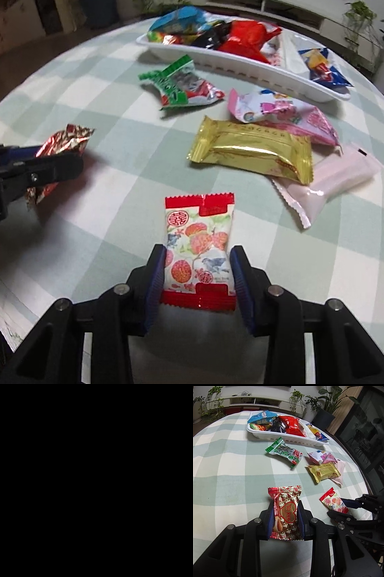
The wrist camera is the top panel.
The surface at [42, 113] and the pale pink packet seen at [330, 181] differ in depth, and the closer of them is the pale pink packet seen at [330, 181].
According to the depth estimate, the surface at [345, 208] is 5.2 inches from the camera.
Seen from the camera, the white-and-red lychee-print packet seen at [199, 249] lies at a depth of 4.3 inches.
